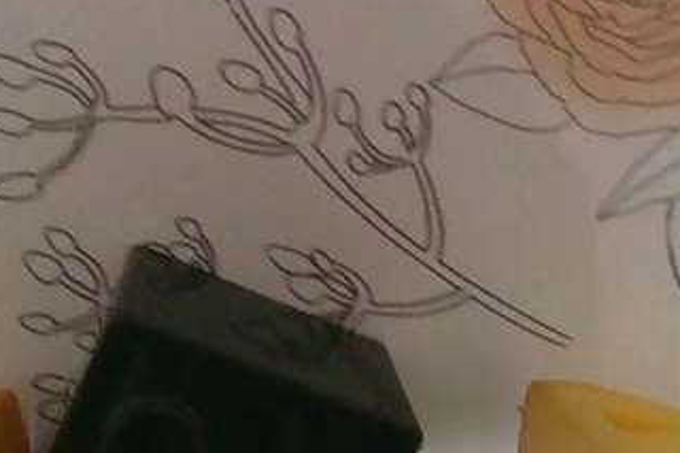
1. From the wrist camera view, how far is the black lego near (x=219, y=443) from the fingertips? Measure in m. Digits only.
0.019
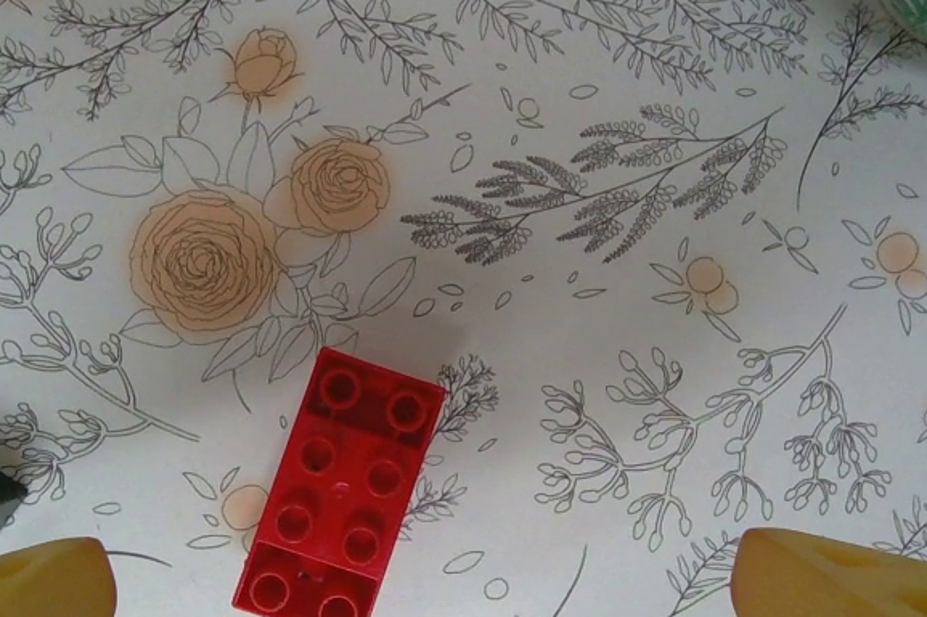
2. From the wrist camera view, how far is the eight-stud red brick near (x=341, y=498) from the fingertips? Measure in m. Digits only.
0.055
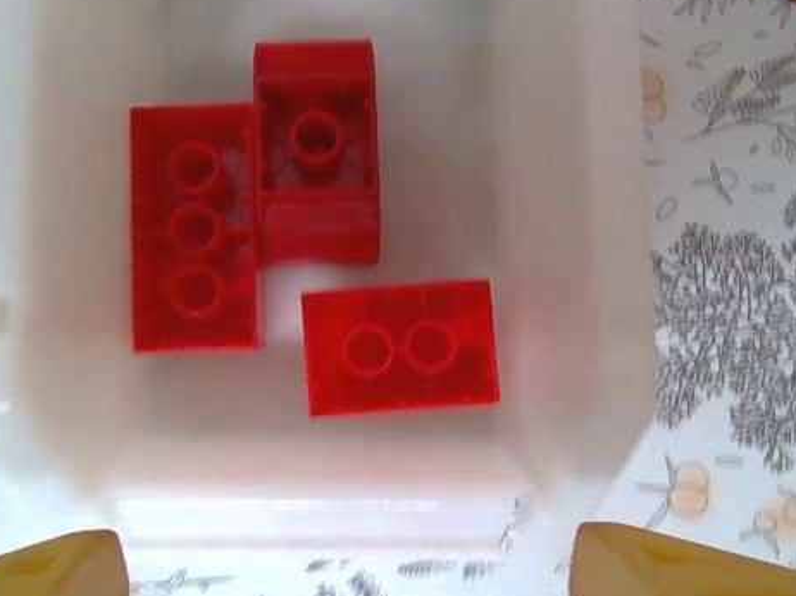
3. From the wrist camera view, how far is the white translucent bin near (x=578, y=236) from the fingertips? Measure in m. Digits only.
0.071
